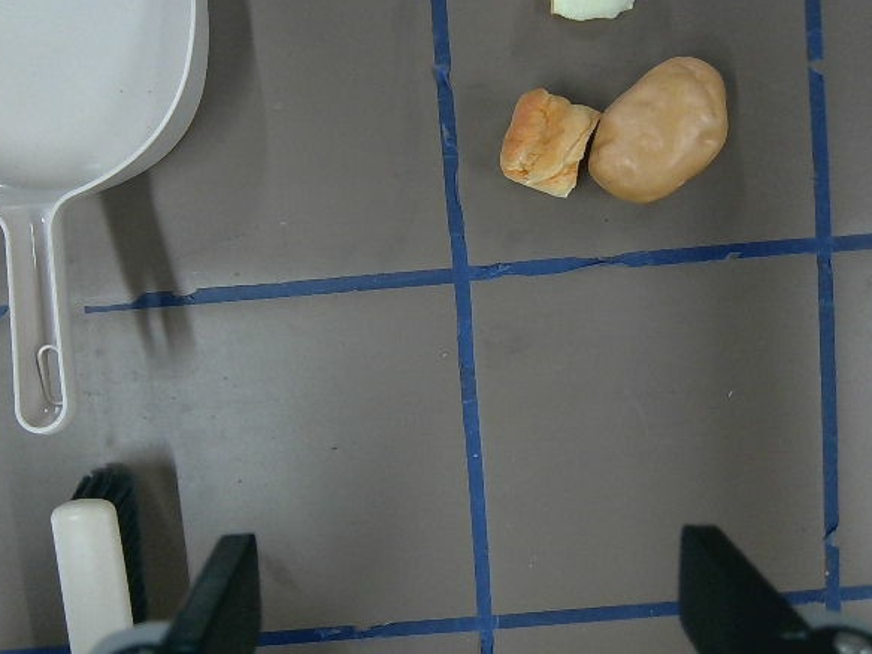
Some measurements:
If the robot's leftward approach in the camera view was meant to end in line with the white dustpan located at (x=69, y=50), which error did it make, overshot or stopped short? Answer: stopped short
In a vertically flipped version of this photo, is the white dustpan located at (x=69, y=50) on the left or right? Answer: left
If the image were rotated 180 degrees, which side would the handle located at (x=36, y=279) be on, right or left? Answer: right
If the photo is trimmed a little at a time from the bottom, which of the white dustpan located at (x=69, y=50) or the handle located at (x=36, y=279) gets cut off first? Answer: the handle
